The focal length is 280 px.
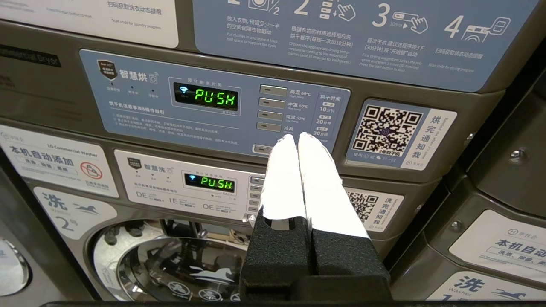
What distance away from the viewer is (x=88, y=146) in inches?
14.59

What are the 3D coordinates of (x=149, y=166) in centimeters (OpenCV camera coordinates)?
(-17.1, 1.7, 37.8)

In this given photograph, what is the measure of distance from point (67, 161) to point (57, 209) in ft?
0.49

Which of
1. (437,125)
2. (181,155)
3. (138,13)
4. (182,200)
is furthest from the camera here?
(182,200)

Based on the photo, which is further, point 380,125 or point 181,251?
point 181,251

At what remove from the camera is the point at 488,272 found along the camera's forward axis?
16.74 inches

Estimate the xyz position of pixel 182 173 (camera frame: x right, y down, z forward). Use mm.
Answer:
(-126, 27, 379)

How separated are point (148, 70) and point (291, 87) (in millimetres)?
149

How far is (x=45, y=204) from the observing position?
0.48 m

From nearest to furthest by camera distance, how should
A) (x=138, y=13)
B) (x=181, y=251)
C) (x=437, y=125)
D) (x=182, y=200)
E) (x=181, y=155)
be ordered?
(x=138, y=13) < (x=437, y=125) < (x=181, y=155) < (x=182, y=200) < (x=181, y=251)

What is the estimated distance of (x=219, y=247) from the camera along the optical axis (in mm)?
520

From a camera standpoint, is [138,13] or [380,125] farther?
[380,125]

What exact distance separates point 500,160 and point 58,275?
990 mm

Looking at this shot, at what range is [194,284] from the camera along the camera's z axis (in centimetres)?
62.4

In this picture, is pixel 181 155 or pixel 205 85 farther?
pixel 181 155

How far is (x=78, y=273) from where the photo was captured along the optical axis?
0.76 m

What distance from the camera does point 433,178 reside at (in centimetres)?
36.7

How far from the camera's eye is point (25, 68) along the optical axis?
1.012 ft

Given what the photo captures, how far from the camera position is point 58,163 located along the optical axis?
40.6cm

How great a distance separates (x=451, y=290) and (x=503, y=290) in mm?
72

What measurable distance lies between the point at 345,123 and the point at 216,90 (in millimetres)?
143

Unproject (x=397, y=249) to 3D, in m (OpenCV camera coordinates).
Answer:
(0.231, 0.180, 0.525)
